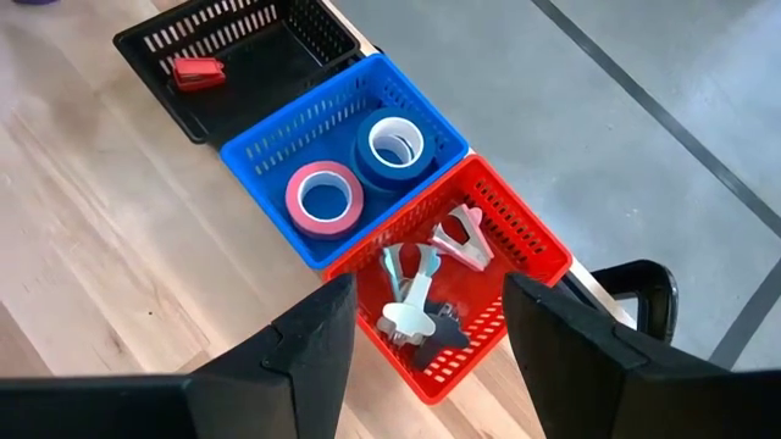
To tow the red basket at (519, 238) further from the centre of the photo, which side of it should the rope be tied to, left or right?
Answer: right
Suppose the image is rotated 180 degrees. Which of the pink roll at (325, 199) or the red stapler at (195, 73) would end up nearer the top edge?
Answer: the pink roll
